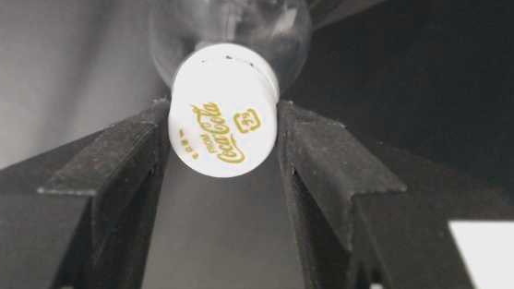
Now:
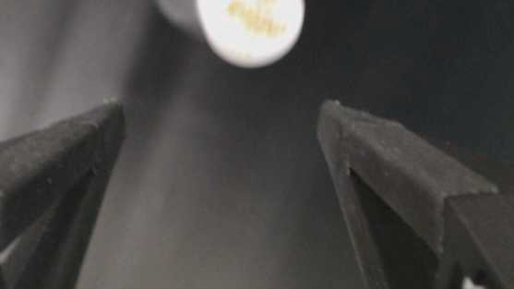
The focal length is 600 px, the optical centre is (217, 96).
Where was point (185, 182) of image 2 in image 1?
[206, 221]
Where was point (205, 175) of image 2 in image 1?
[226, 216]
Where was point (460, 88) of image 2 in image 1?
[506, 138]
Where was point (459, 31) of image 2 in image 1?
[507, 79]
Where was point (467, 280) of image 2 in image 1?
on the gripper
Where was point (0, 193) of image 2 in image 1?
on the gripper
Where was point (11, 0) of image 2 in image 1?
[30, 37]
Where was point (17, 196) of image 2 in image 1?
on the gripper
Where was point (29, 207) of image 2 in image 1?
on the gripper
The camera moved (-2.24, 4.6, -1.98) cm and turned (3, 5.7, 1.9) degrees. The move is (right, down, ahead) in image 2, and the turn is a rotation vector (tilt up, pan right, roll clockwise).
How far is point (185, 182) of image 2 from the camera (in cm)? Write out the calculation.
Same point in image 1: (206, 221)
Lens distortion: small
Without the rotation = (206, 221) rotated by (-3, -5.7, -1.9) degrees = (150, 256)
Shift in y = 256 - 182 = 74 px
Pixels from centre = 256 - 96 = 160 px
Depth = (focal length * move down - pixels from centre * move ahead) / shift = (600 * 4.6 - 160 * (-1.98)) / 74 = (2760 - (-316.8)) / 74 = 3076.8 / 74 = 41.6 cm
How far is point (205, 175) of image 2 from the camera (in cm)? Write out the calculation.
Same point in image 1: (226, 216)
Lens distortion: small
Without the rotation = (226, 216) rotated by (-3, -5.7, -1.9) degrees = (171, 250)
Shift in y = 250 - 175 = 75 px
Pixels from centre = 250 - 96 = 154 px
Depth = (focal length * move down - pixels from centre * move ahead) / shift = (600 * 4.6 - 154 * (-1.98)) / 75 = (2760 - (-304.92)) / 75 = 3064.92 / 75 = 40.9 cm
